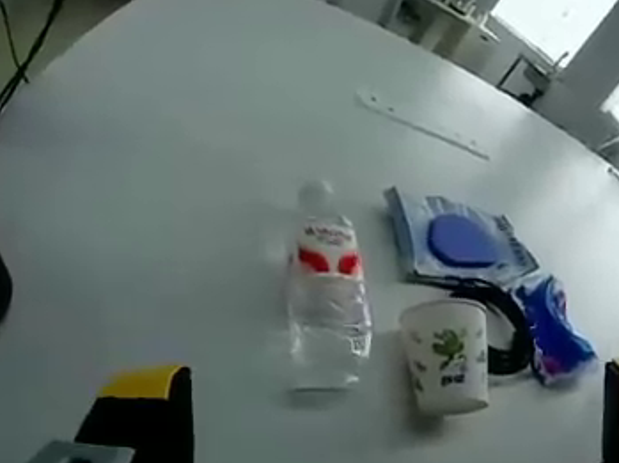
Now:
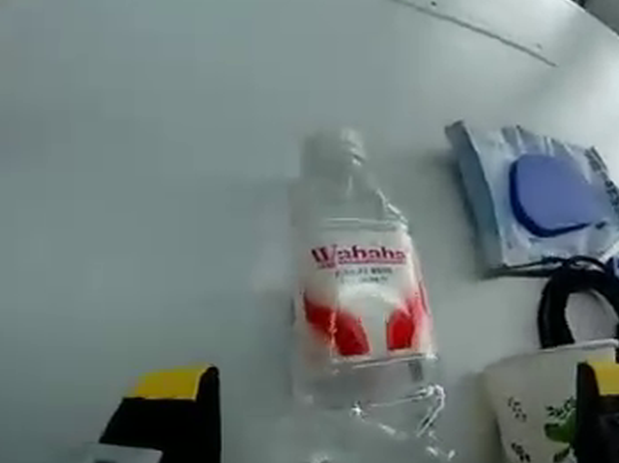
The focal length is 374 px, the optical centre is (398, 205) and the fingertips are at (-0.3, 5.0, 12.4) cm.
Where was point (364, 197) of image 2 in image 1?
[334, 212]
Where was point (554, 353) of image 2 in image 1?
[440, 304]
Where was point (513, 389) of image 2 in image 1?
[414, 326]
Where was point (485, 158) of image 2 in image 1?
[409, 213]
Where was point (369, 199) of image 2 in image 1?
[336, 213]
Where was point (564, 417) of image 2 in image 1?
[443, 339]
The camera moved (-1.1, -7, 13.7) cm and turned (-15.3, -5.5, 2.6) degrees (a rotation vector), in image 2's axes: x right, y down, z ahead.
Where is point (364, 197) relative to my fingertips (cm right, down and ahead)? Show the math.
Same point in image 1: (334, 212)
Lens distortion: small
Corrected for the turn = (334, 212) rotated by (15.3, 5.5, -2.6) degrees = (367, 113)
Disparity in y = 113 − 197 = -84 px
Pixels from centre = 113 − 205 = -92 px
Depth = (focal length × move down − pixels from centre × move ahead) ÷ disparity = (374 × (-7) − (-92) × 13.7) ÷ (-84) = (-2618 − (-1260.4)) ÷ (-84) = -1357.6 ÷ (-84) = 16.2 cm
Right of the camera = (x − centre x) × depth ÷ focal length = (364 − 398) × 16.2 ÷ 374 = -1.5 cm
Down from the camera = (y − centre y) × depth ÷ focal length = (197 − 205) × 16.2 ÷ 374 = -0.3 cm
Offset = (right, down, depth) − fingertips = (-1.5, -0.3, 16.2) − (-0.3, 5.0, 12.4) = (-1.2, -5.3, 3.8) cm
If I closed now, would that point be between the fingertips? no
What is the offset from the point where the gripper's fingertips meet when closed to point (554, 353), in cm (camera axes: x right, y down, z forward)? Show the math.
Same point in image 1: (440, 304)
Lens distortion: too large to triangulate
Estimated depth ≈ 15.0 cm
Right of the camera ≈ 7.1 cm
Down from the camera ≈ 6.8 cm
Offset = (right, down, depth) − fingertips = (7.1, 6.8, 15.0) − (-0.3, 5.0, 12.4) = (7.4, 1.8, 2.6) cm
If I closed now, would that point be between the fingertips? no
